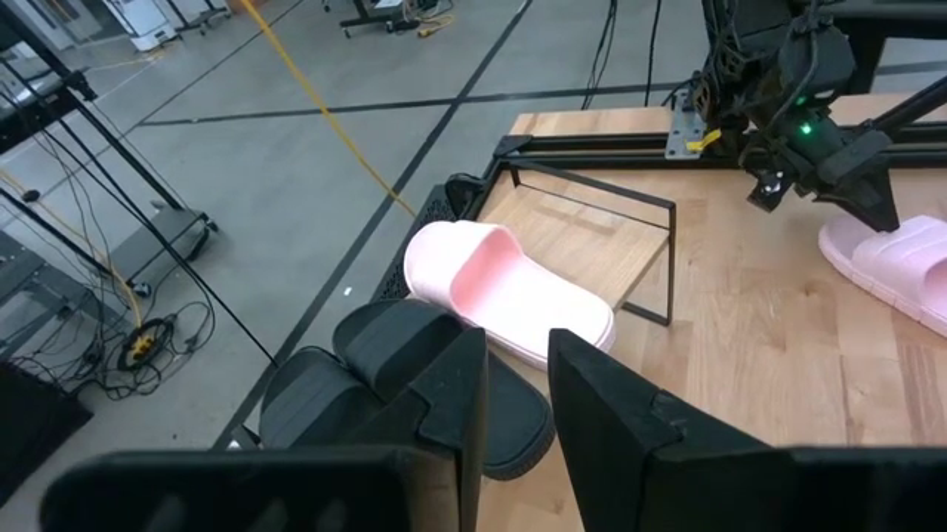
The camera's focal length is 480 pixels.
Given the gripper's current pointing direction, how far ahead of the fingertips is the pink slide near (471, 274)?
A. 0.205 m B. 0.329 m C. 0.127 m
B. 0.329 m
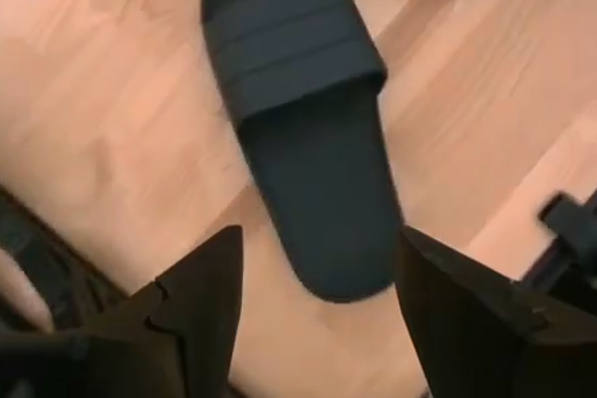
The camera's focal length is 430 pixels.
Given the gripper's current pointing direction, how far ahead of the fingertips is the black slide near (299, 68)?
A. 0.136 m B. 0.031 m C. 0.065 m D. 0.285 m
A. 0.136 m
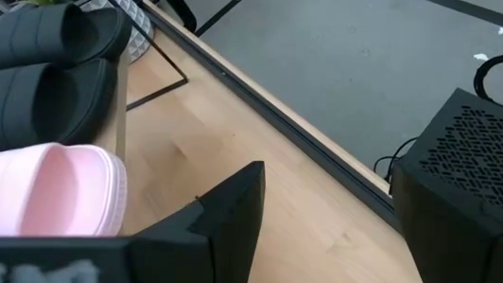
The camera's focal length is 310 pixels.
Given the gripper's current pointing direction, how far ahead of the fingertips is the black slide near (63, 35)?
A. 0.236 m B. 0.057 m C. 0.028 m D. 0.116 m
A. 0.236 m
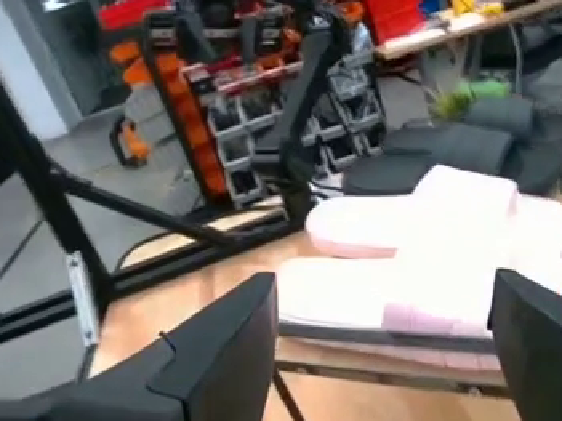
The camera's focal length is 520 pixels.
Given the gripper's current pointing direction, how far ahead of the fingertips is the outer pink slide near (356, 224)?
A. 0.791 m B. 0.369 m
B. 0.369 m
